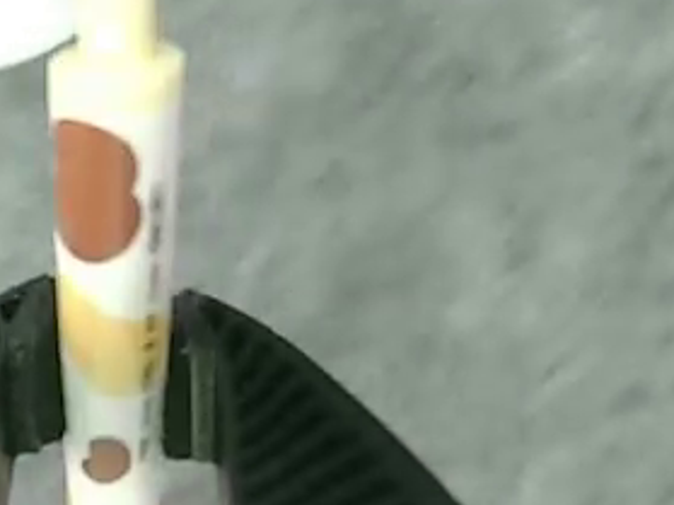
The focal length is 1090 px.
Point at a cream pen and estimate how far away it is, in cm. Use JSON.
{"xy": [112, 165], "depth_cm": 10.1}
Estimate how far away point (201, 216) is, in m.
0.156
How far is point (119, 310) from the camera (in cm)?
11.2
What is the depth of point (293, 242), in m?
0.157
